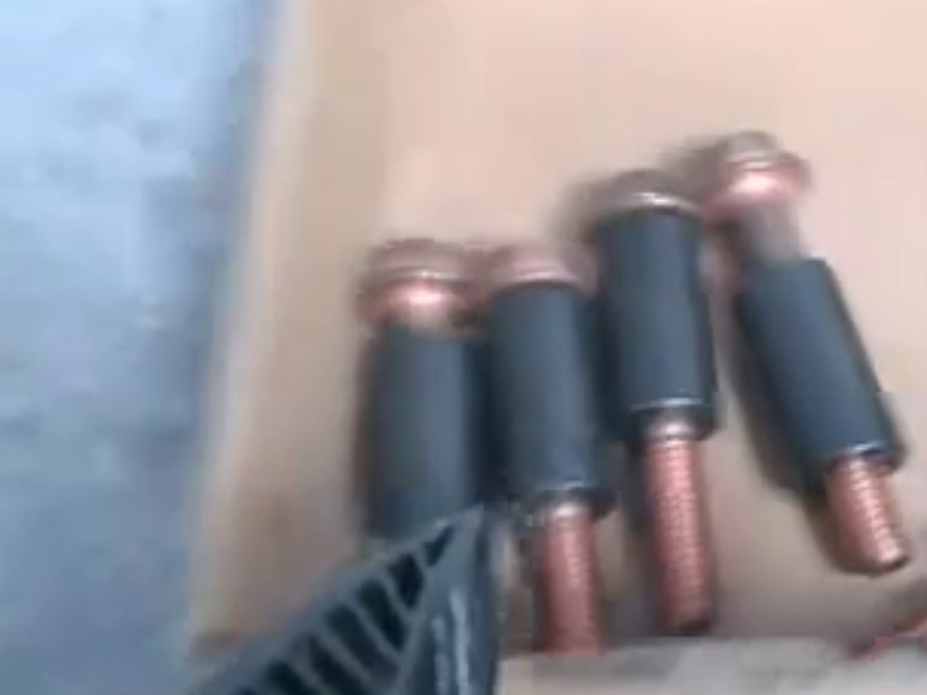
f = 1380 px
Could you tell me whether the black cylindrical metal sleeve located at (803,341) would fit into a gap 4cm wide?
Yes
